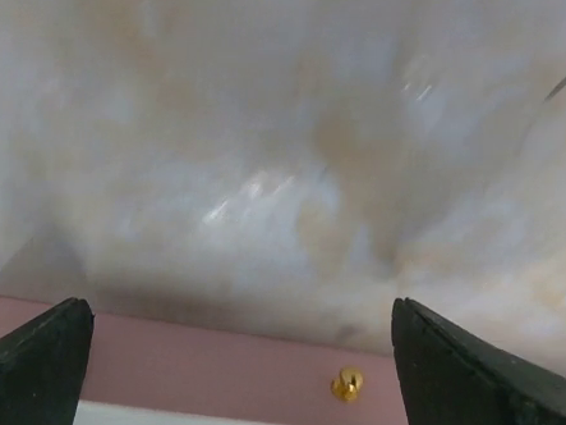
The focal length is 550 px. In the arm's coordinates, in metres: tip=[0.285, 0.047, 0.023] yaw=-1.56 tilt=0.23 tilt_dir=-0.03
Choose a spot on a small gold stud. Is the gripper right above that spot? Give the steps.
Small gold stud: at (346, 383)
Spot straight below the gripper: (236, 279)
Error right in the picture: about 0.034 m
Error up in the picture: about -0.032 m
Picture right, in the arm's axes = (cos(yaw), sin(yaw)) = (cos(-1.56), sin(-1.56)) = (0.011, -1.000)
Picture up, in the arm's axes = (-sin(yaw), cos(yaw)) = (1.000, 0.011)
Move = error right * picture right + error up * picture up = 0.034 * (0.011, -1.000) + (-0.032) * (1.000, 0.011) = (-0.032, -0.034) m
Goal = tip + move = (0.285, 0.047) + (-0.032, -0.034) = (0.253, 0.013) m
Length of the move = sqrt((-0.032)^2 + (-0.034)^2) = 0.047 m
Lined up (within 0.02 m)? 0.047 >= 0.02, so no
